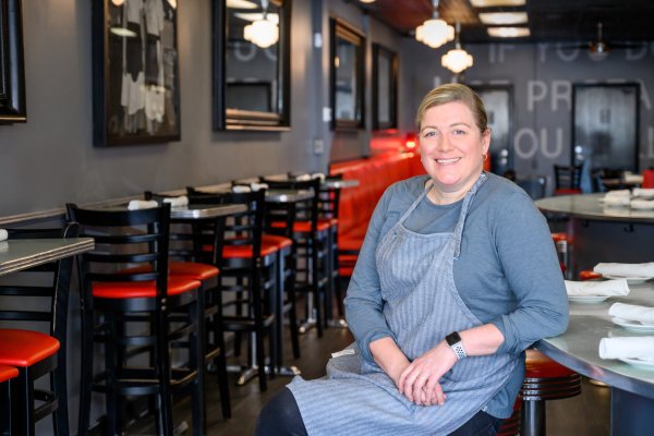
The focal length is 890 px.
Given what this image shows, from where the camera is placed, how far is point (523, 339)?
2057mm

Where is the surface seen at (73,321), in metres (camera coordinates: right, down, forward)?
(-1.19, 0.48, 4.17)

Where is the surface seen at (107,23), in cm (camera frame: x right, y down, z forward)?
(-110, -97, 443)

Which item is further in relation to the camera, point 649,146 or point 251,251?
point 649,146

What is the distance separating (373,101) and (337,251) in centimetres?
508

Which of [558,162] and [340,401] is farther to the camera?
[558,162]

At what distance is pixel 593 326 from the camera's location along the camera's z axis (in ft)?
7.17

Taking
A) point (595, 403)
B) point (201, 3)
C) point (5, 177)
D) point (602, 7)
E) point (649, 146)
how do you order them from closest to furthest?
point (5, 177)
point (595, 403)
point (201, 3)
point (602, 7)
point (649, 146)

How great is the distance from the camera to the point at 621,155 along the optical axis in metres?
15.6

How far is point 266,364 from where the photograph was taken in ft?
18.7

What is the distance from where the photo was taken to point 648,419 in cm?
211

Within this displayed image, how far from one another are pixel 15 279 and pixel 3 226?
26cm

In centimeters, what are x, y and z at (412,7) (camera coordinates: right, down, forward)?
(107, -263, 1107)

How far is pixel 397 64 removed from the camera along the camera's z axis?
544 inches

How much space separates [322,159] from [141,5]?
4329 millimetres

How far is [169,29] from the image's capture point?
522 centimetres

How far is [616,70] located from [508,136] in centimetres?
216

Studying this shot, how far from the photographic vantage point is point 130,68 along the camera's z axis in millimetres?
4707

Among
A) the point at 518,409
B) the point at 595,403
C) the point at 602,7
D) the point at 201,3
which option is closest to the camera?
the point at 518,409

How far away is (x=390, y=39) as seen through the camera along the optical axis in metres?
13.5

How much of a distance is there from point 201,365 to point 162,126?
64.3 inches

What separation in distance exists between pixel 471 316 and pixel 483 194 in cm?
32
